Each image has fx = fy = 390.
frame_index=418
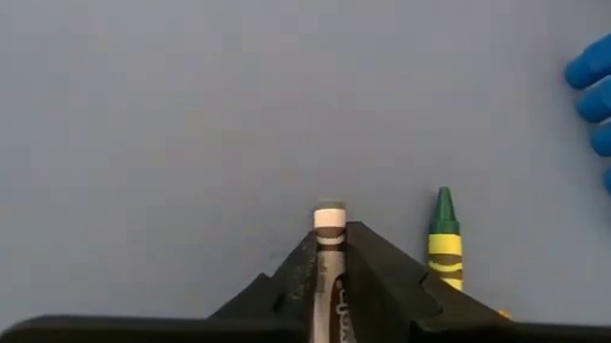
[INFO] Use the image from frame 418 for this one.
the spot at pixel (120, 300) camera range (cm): 9.7
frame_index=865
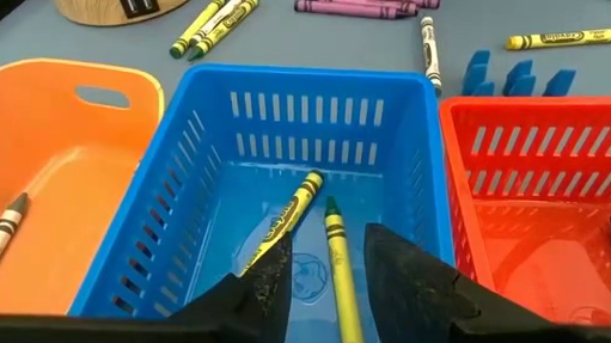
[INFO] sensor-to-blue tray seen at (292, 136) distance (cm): 20.0
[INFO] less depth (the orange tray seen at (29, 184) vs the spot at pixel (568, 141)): spot at pixel (568, 141)
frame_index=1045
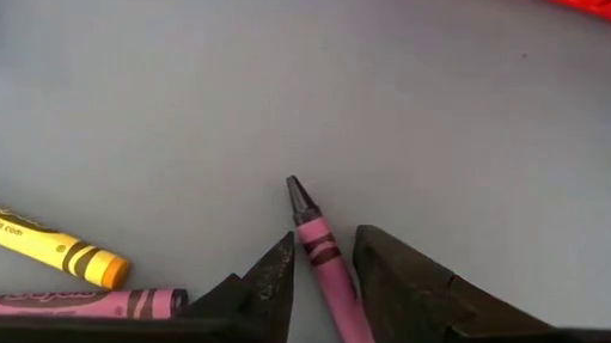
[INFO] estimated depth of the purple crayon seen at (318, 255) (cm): 9.9
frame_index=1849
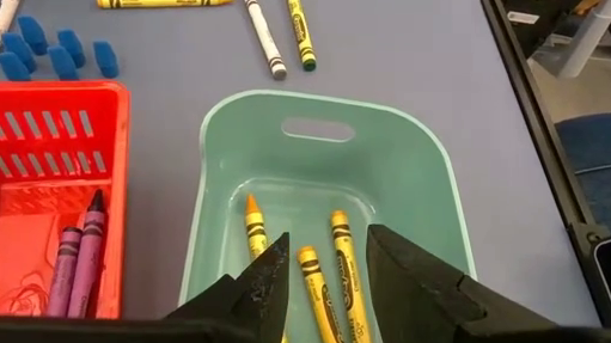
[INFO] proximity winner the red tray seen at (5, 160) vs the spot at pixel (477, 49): red tray seen at (5, 160)
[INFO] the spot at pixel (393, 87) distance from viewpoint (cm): 26.7
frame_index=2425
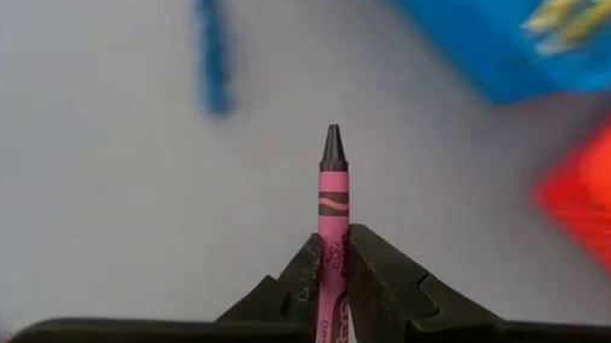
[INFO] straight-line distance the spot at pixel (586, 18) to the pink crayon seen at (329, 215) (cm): 15.0
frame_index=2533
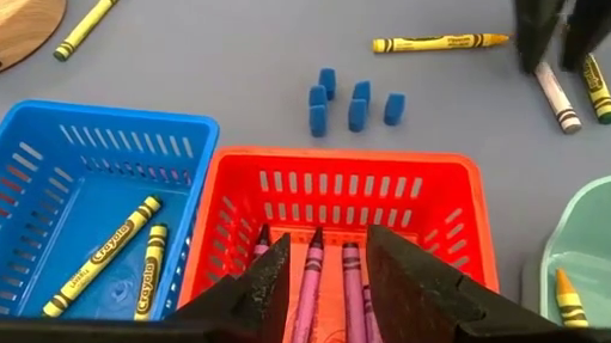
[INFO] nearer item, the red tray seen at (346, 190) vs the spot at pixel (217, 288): spot at pixel (217, 288)
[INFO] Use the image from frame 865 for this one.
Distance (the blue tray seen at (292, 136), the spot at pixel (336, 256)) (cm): 6.6
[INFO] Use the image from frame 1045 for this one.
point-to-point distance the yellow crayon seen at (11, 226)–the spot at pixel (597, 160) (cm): 15.7
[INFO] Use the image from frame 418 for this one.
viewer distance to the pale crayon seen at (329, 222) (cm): 9.9
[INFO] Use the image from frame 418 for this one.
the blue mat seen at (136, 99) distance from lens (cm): 11.0
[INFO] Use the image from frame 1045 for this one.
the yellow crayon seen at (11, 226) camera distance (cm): 9.2
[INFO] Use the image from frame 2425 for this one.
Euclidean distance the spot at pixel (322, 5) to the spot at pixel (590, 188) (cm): 12.6
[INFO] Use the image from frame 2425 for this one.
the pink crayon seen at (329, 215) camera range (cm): 9.8
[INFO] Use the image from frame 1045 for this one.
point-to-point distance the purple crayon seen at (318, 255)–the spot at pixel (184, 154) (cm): 4.5
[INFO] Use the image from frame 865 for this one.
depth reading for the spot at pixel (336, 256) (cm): 17.2
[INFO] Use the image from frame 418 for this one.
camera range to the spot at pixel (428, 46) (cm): 12.2
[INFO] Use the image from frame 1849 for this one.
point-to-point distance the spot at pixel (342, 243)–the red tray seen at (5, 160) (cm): 16.0
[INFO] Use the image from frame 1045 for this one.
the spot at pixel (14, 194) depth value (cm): 10.1
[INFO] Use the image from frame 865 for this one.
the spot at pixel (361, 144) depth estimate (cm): 19.8
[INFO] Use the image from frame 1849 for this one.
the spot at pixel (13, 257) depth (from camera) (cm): 16.1
